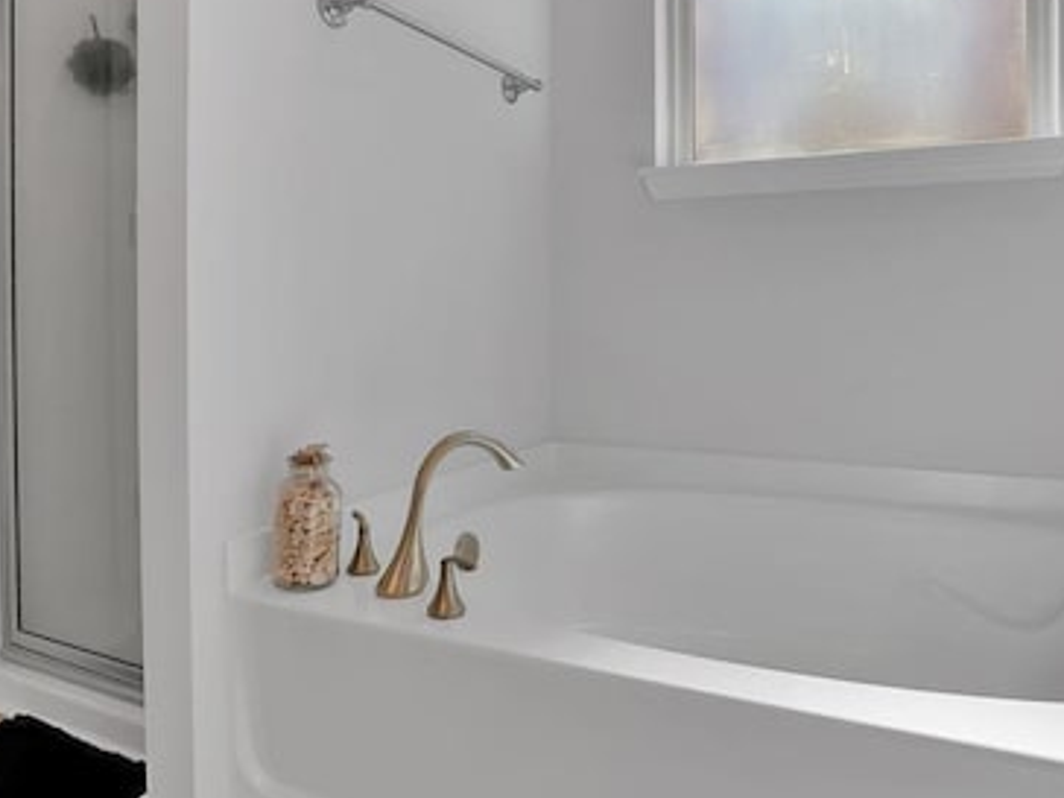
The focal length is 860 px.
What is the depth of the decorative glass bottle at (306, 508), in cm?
136.8
